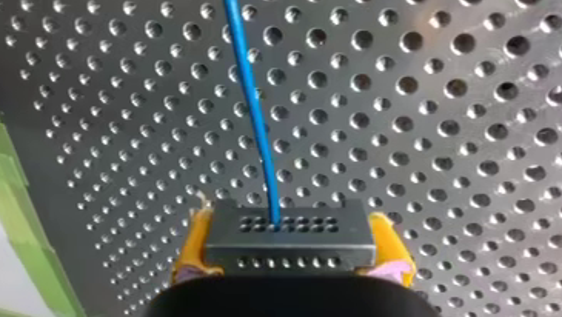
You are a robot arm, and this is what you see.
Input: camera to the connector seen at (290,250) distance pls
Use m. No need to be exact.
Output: 0.10 m
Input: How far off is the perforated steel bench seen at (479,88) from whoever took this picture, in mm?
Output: 198 mm
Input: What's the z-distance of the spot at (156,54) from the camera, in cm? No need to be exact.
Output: 23 cm
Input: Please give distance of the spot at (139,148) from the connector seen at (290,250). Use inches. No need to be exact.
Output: 8 in
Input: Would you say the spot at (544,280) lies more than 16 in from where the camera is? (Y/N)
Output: N
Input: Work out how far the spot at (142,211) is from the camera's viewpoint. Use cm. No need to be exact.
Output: 31 cm
